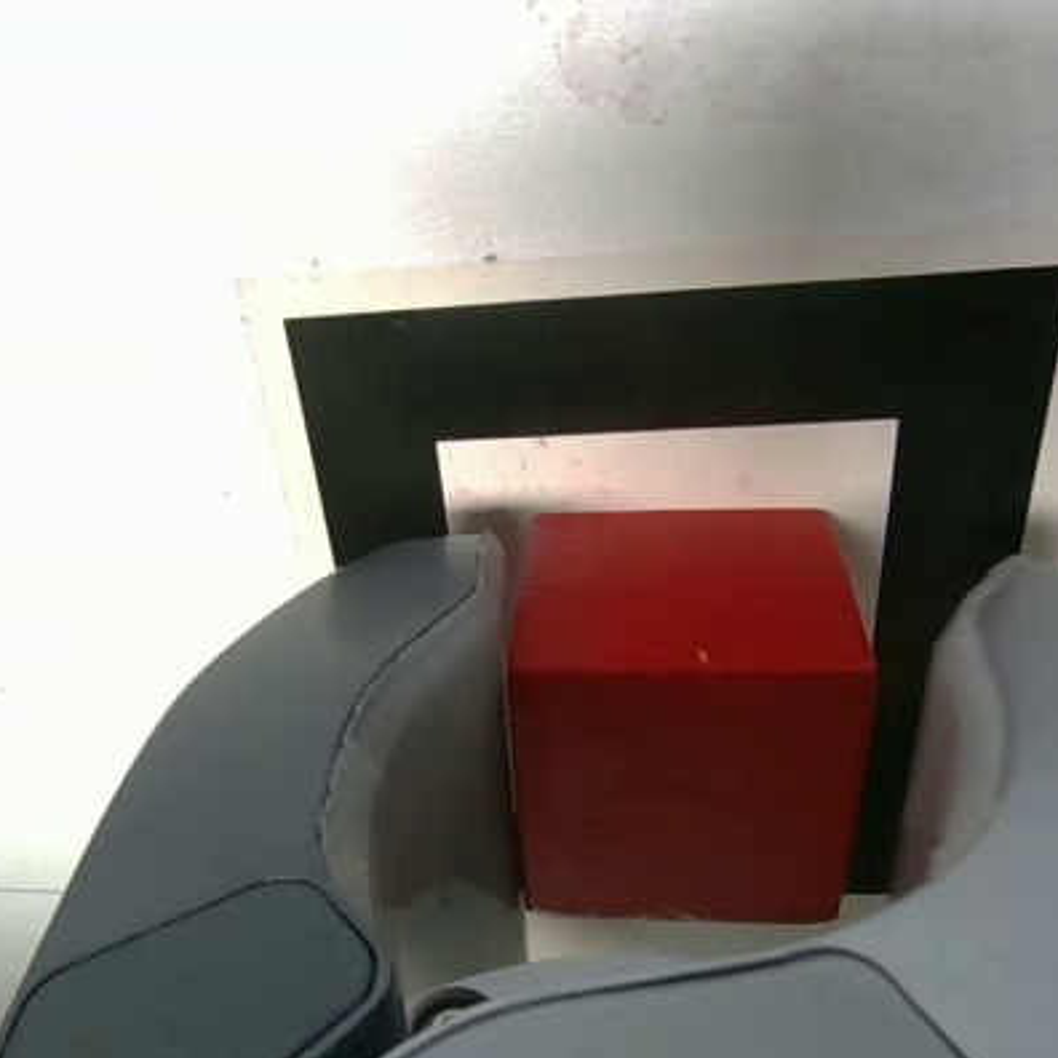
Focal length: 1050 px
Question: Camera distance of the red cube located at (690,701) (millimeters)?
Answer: 115 millimeters

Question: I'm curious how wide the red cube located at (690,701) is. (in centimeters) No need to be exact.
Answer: 4 centimeters

